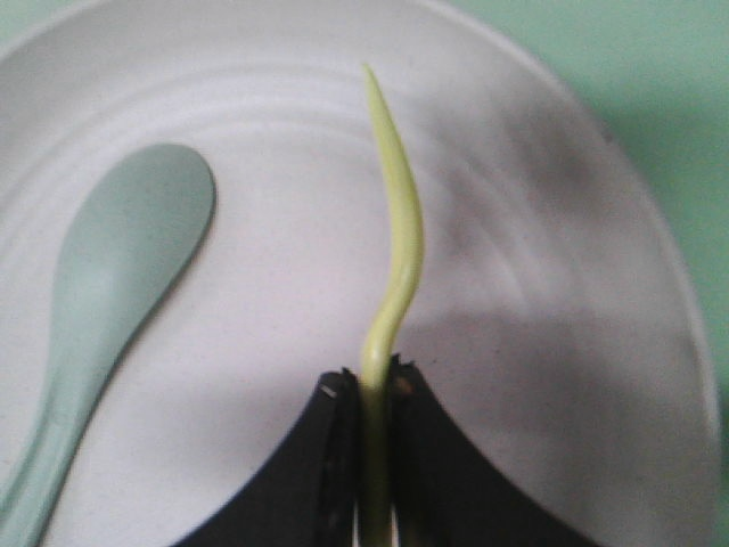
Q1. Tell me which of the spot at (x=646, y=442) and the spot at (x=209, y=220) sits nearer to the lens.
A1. The spot at (x=646, y=442) is the nearer one.

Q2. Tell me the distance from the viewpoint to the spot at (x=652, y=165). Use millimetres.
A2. It's 162 mm away.

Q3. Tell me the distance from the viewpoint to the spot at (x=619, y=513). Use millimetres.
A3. I'd say 137 mm.

